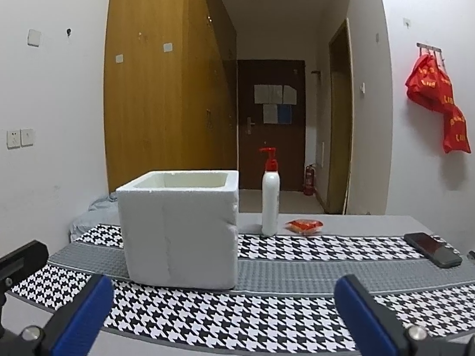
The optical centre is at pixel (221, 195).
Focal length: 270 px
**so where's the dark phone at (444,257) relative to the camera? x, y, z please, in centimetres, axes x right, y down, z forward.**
46.3, 12.2, 40.7

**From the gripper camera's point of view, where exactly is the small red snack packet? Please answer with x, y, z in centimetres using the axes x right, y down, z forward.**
18.0, 6.4, 61.5

